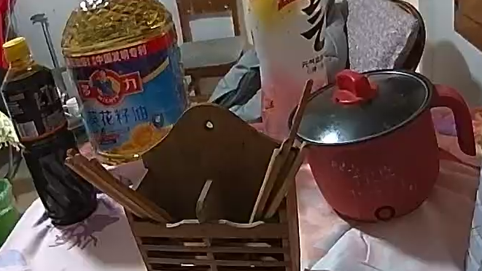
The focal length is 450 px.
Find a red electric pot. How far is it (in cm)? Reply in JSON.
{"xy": [369, 130], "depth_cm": 44.1}
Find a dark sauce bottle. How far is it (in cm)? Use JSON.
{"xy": [32, 100], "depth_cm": 52.3}
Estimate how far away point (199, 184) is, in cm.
42.2
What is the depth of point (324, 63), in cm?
61.2
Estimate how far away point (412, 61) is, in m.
1.012
